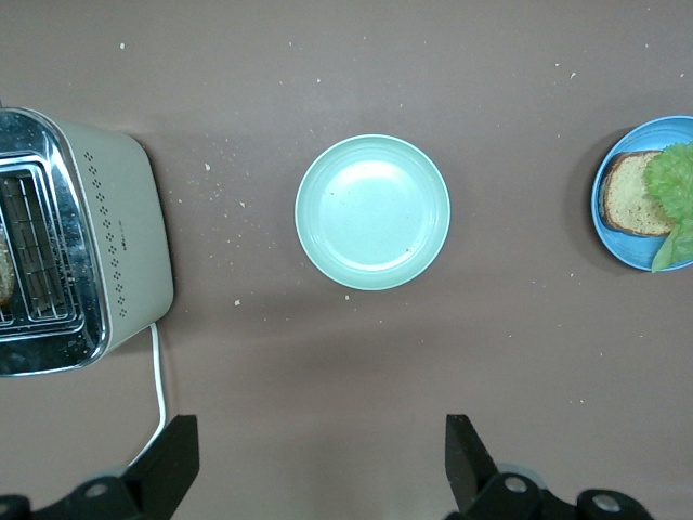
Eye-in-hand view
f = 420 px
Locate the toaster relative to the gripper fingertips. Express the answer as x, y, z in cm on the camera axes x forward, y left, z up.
(22.1, 23.5, 6.4)
